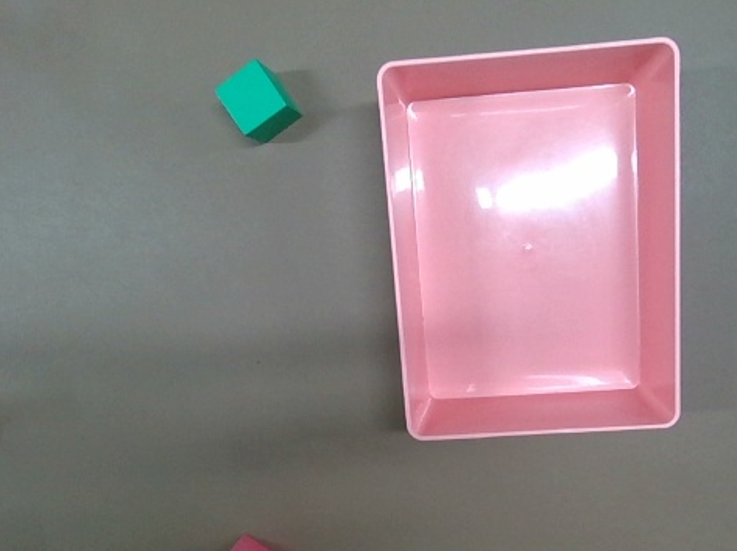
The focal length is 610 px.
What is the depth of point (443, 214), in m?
0.598
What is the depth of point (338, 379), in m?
0.642
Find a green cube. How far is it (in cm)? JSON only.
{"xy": [254, 95], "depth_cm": 53.5}
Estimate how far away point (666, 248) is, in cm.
52.2
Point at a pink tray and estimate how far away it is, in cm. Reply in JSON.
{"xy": [532, 161], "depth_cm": 58.1}
